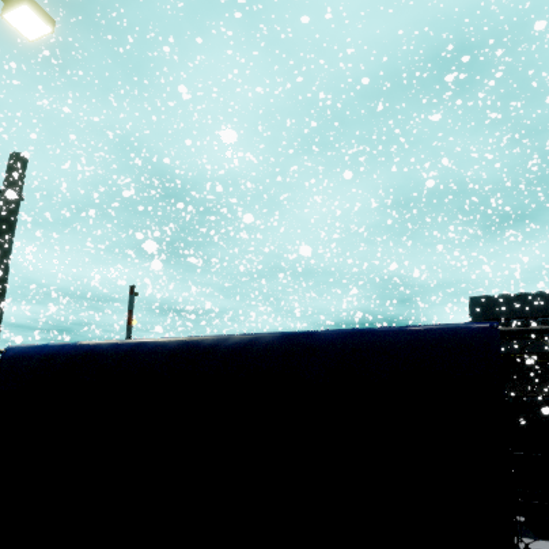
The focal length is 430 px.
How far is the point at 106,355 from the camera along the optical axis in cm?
332

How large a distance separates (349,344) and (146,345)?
1.56 m

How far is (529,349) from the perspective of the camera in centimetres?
3862

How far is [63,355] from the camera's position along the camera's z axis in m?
3.51

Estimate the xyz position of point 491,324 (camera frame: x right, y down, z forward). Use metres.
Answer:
(1.18, 0.29, 2.35)

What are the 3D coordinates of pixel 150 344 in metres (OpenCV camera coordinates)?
(-0.93, 0.55, 3.21)

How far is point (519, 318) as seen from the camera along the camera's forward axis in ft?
131

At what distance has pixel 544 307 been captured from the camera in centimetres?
3931

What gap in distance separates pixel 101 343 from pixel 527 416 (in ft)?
9.75

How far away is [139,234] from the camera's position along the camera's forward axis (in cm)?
797

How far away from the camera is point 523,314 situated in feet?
131

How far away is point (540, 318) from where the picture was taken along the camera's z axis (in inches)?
1540

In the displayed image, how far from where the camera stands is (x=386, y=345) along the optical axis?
8.17 ft

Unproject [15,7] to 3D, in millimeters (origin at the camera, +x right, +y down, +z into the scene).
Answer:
(-4758, -4810, 8476)
